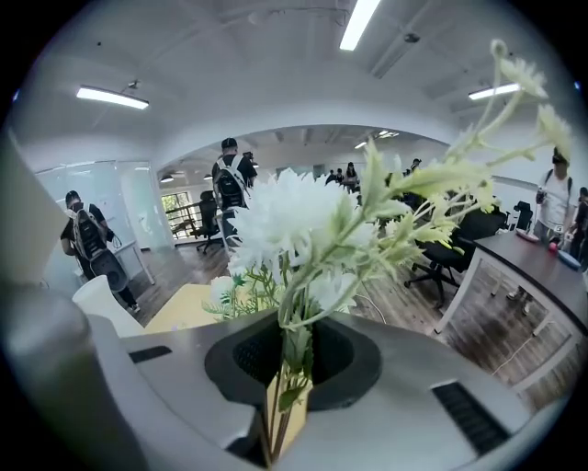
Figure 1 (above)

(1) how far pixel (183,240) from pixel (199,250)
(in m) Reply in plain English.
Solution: The segment joining pixel (183,240) and pixel (199,250) has a length of 1.20 metres.
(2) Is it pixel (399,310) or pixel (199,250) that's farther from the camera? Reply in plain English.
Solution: Seen from the camera, of pixel (399,310) and pixel (199,250) the further one is pixel (199,250).
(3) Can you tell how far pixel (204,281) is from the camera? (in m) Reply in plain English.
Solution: Looking through the camera, pixel (204,281) is about 1.77 metres away.
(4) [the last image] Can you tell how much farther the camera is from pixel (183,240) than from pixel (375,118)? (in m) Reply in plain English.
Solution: Compared with pixel (375,118), pixel (183,240) is farther from the lens by 1.09 metres.
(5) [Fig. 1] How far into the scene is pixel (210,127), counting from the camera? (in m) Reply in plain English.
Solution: Pixel (210,127) lies at roughly 2.34 metres from the camera.
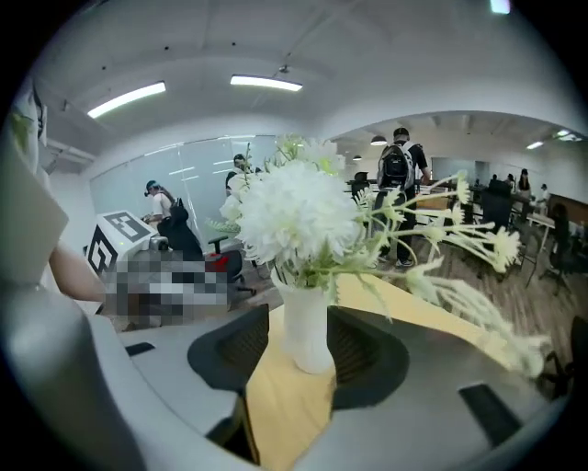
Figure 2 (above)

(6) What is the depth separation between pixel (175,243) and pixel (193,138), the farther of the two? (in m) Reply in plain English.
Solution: The front-to-back separation from pixel (175,243) back to pixel (193,138) is 1.24 metres.
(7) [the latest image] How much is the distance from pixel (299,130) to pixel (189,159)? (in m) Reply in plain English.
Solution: From pixel (299,130) to pixel (189,159) it is 2.95 metres.
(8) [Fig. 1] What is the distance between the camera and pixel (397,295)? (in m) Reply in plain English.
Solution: In camera coordinates, pixel (397,295) has a depth of 1.20 metres.
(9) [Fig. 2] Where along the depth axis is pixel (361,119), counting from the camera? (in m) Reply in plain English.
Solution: Pixel (361,119) sits 2.37 metres from the camera.
